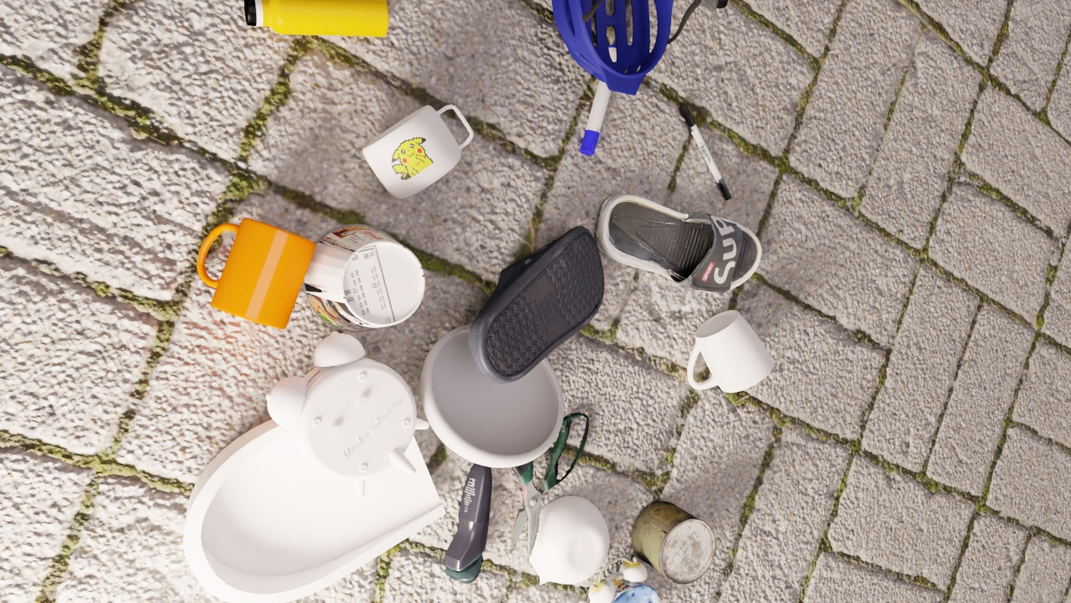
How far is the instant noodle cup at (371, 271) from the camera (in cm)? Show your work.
Endpoints: (303, 281), (425, 280)
Actual size ~ 13.0 cm
Apparent size = sqrt((425 - 303)**2 + (281 - 280)**2) = 122 px
Focal length ~ 770 px
Depth = focal length * actual size / apparent size = 770 * 13.0 / 122 = 82.0 cm
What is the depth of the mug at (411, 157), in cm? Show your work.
Endpoints: (378, 179), (465, 118)
Actual size ~ 11.7 cm
Apparent size = sqrt((465 - 378)**2 + (179 - 118)**2) = 106 px
Depth = focal length * actual size / apparent size = 770 * 11.7 / 106 = 85.0 cm
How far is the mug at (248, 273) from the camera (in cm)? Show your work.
Endpoints: (199, 248), (302, 285)
Actual size ~ 11.4 cm
Apparent size = sqrt((302 - 199)**2 + (285 - 248)**2) = 109 px
Depth = focal length * actual size / apparent size = 770 * 11.4 / 109 = 80.5 cm
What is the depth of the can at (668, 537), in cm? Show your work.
Endpoints: (637, 516), (709, 565)
Actual size ~ 11.9 cm
Apparent size = sqrt((709 - 637)**2 + (565 - 516)**2) = 87 px
Depth = focal length * actual size / apparent size = 770 * 11.9 / 87 = 105.3 cm
